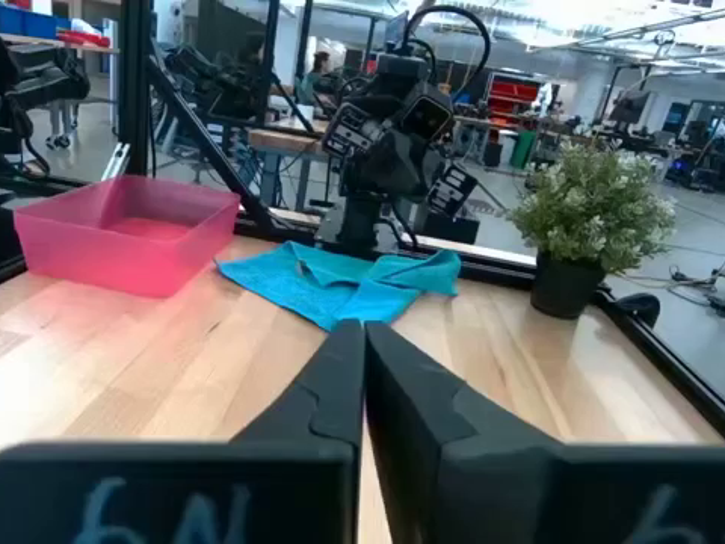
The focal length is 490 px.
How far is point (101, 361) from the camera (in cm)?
40.6
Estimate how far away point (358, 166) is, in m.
0.57
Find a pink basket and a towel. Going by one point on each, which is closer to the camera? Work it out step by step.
Pink basket: pixel (139, 254), depth ~ 49.3 cm
Towel: pixel (334, 287), depth ~ 61.4 cm
Compare the depths: 49.3 < 61.4
Closer: pink basket
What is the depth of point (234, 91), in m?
2.04
